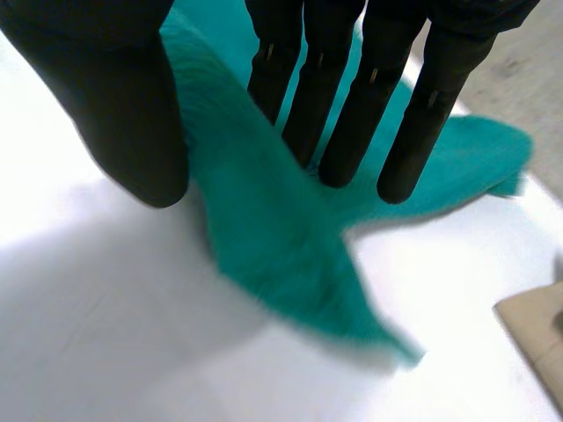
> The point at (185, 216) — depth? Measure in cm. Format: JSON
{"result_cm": 13.2}
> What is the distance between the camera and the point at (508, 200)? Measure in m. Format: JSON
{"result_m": 0.325}
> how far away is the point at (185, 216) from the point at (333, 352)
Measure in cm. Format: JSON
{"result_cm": 7.6}
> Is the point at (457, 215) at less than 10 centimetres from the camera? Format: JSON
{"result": false}
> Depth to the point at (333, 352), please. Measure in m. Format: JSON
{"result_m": 0.130}
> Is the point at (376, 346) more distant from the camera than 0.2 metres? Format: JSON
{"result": false}
